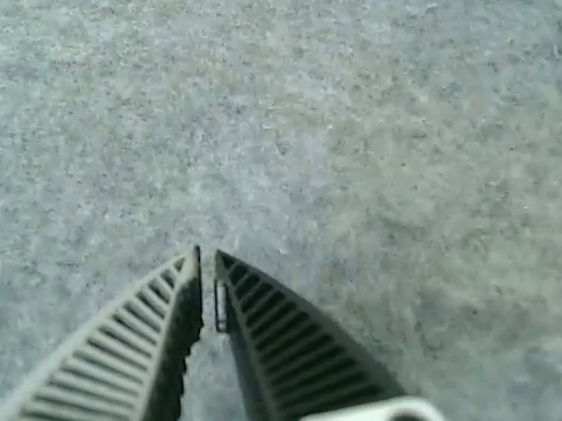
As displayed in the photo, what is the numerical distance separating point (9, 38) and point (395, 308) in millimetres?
189

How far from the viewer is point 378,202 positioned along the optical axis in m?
0.204

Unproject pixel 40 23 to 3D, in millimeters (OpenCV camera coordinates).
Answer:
(-104, -81, 222)

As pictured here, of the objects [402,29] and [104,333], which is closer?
[104,333]

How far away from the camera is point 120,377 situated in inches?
3.45

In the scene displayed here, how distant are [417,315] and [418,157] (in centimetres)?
6.8

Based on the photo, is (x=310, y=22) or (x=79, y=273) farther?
(x=310, y=22)

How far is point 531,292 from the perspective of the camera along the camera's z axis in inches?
7.76

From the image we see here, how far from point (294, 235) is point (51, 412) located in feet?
0.396

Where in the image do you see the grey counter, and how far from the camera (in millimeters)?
(241, 54), 231 millimeters

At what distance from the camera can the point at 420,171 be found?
0.704ft

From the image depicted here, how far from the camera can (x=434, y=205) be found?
0.208m

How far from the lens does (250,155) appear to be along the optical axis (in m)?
0.205

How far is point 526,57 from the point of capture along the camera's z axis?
259mm

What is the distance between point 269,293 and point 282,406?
3.1 centimetres

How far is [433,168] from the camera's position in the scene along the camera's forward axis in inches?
8.53

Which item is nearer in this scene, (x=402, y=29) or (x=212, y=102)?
(x=212, y=102)

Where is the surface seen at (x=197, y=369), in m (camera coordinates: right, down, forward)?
(-0.026, 0.050, 0.165)
